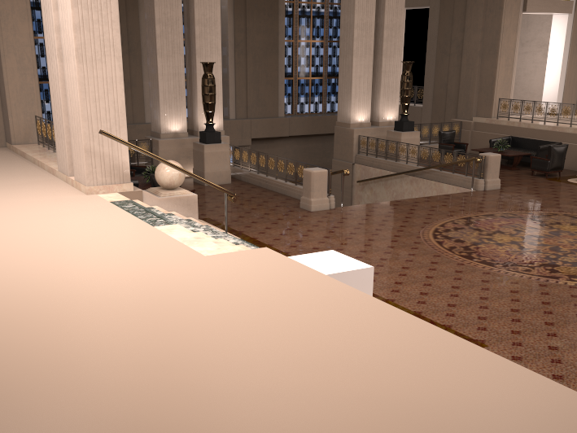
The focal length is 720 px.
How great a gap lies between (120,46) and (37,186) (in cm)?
266

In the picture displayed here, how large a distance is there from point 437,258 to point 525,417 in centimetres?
716

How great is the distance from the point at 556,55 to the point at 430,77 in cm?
433

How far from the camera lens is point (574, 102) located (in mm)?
25947

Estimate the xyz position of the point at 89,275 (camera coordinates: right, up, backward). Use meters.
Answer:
(-1.97, -0.58, -7.07)

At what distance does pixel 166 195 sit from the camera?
38.9 feet

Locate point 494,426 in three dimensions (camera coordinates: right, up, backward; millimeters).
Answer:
(1234, -1247, -4169)

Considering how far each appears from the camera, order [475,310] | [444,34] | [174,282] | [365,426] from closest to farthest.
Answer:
[365,426] → [174,282] → [475,310] → [444,34]

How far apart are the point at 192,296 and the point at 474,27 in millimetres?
19211

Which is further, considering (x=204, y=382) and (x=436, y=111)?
(x=436, y=111)

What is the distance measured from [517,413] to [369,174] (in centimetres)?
1651

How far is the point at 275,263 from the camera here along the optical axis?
297 inches

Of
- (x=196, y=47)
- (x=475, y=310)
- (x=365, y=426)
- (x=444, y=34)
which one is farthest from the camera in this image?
(x=444, y=34)

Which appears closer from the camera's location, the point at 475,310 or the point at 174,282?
the point at 174,282

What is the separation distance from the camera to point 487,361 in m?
5.10

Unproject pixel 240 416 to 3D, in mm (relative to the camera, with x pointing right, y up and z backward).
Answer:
(-294, -1215, -4262)

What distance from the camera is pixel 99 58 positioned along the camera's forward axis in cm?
1090

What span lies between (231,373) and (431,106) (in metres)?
21.9

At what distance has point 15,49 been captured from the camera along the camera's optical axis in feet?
51.4

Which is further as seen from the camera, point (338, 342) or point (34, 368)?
point (338, 342)

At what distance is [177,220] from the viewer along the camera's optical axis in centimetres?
1007

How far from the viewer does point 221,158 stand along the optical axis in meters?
17.6

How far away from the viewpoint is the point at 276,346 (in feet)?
17.5
